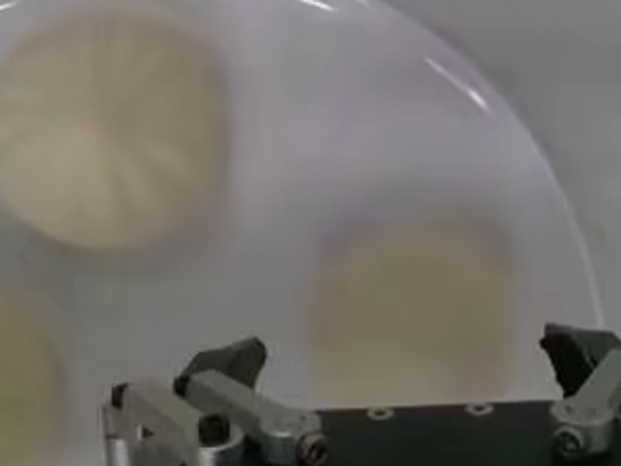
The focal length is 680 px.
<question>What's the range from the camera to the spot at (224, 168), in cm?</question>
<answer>About 26.3 cm.</answer>
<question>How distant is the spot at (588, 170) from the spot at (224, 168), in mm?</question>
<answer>About 157 mm.</answer>
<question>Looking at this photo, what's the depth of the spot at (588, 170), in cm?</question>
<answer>About 28.9 cm.</answer>
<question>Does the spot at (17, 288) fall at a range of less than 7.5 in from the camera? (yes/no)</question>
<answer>No.</answer>
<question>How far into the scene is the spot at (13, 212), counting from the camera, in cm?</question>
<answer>About 25.4 cm.</answer>
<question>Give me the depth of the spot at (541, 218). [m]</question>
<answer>About 0.268 m.</answer>
